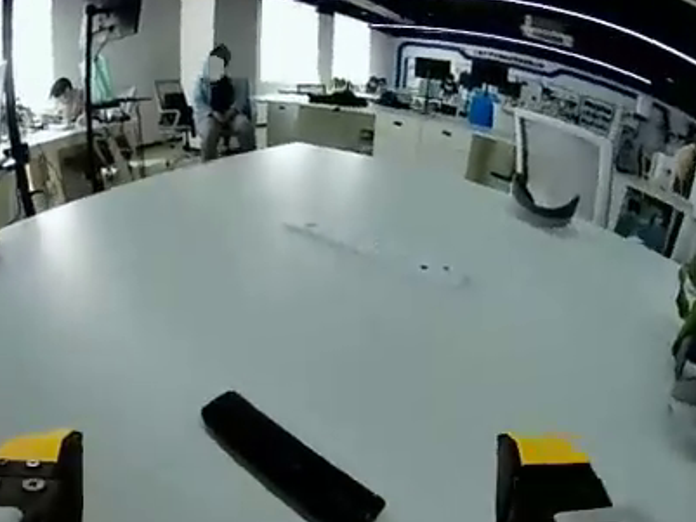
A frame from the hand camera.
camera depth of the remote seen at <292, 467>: 218 mm.
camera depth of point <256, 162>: 973 mm.
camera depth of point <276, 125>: 3218 mm.
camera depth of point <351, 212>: 677 mm.
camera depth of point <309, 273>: 470 mm.
